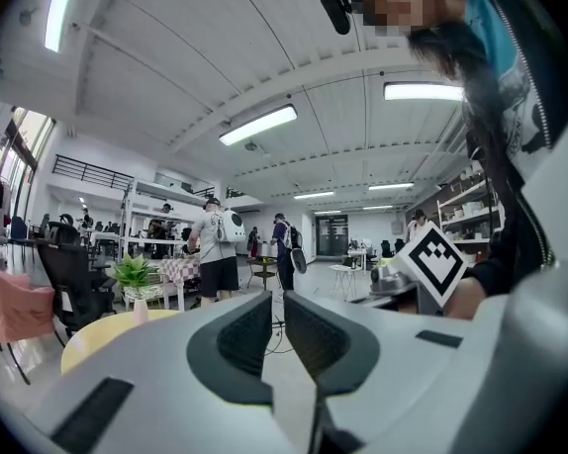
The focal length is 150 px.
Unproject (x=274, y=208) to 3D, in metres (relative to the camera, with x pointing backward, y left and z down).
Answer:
(-5.070, 0.319, -0.645)

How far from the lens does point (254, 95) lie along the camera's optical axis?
4.585ft

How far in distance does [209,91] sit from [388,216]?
5.774 meters

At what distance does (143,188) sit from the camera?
176.4cm

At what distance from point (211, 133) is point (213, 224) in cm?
169.6

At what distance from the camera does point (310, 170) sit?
139.93 inches

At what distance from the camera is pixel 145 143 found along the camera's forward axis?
6.297ft

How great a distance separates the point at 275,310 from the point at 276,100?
3.068 m

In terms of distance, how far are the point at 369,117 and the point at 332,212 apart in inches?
130.91

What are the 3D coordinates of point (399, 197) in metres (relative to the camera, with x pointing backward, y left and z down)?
(-4.376, -3.930, -0.966)

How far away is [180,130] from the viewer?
192.0 centimetres

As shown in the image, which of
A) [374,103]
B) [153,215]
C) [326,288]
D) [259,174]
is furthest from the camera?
[259,174]

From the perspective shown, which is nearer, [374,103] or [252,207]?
[374,103]

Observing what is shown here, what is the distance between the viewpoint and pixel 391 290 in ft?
0.457

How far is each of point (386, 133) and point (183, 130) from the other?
3497 millimetres

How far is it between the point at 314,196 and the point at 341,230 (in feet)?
5.015

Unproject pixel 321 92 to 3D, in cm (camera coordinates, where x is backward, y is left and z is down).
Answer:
(-144.2, -48.8, -166.2)

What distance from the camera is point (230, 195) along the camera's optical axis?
4.995 m

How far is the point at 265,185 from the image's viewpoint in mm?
4481

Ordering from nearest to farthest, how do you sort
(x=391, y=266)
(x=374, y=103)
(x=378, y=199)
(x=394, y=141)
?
1. (x=391, y=266)
2. (x=374, y=103)
3. (x=394, y=141)
4. (x=378, y=199)

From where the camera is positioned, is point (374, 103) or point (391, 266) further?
point (374, 103)

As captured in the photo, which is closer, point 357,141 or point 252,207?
point 357,141

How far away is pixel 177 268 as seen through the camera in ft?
4.853
